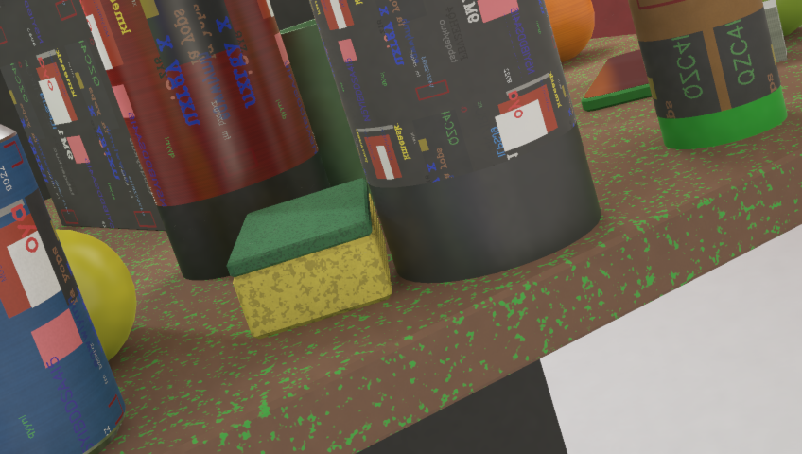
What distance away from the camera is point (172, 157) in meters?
0.525

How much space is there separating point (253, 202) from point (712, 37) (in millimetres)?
224

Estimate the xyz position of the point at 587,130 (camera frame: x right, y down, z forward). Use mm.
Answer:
(103, -53, 606)

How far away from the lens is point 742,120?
1.601 ft

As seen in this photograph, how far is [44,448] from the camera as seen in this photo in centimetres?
34.1

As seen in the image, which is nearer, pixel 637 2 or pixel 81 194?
pixel 637 2

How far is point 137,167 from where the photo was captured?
27.43 inches

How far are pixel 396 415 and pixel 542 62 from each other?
0.142 metres

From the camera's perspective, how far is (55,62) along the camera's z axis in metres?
0.735

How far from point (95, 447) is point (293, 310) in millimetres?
97

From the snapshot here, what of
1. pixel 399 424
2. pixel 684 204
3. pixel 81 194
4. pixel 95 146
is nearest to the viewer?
pixel 399 424

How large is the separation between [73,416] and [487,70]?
18.5 centimetres

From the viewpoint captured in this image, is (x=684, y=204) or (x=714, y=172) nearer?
(x=684, y=204)

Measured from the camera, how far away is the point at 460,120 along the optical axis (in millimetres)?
399

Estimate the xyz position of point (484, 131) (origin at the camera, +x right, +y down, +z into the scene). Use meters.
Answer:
(0.031, -0.035, 0.401)

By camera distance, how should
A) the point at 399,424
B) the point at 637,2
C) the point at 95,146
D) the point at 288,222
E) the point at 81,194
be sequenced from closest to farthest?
1. the point at 399,424
2. the point at 288,222
3. the point at 637,2
4. the point at 95,146
5. the point at 81,194

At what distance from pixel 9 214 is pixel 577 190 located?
207mm

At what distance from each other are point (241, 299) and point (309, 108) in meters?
0.185

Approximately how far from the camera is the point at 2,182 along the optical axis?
1.106 feet

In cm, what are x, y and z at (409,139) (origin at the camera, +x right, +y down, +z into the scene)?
(0.3, -3.2, 40.6)

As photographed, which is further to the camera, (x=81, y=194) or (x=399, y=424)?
(x=81, y=194)

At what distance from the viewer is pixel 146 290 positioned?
0.561 meters

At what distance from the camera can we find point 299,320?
422 mm
